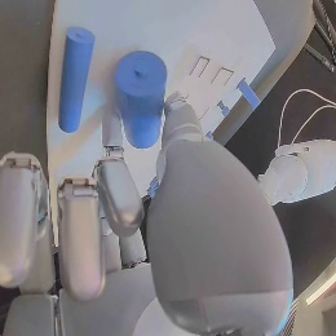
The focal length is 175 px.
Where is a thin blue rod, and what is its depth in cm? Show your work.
Pixel: (75, 78)
Edge pixels: (67, 132), (81, 28)
Apparent span = √((81 - 67)² + (132 - 28)²) = 105 px
Real span ≈ 4.9 cm
Distance from the camera = focal length · real span / apparent span = 175 · 4.9 / 105 = 8.2 cm
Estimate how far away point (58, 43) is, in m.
0.07
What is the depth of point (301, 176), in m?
0.29
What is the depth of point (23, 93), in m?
0.08
